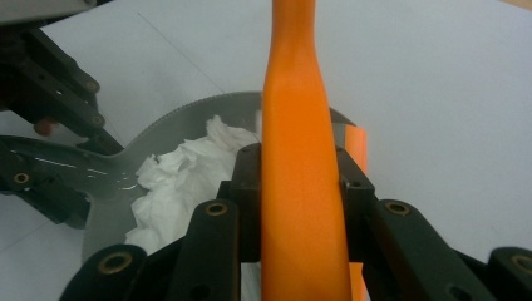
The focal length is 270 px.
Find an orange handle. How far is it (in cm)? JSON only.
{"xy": [305, 266], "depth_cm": 6.8}
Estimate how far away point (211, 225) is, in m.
0.065
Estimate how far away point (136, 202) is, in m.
0.158
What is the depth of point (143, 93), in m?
0.243
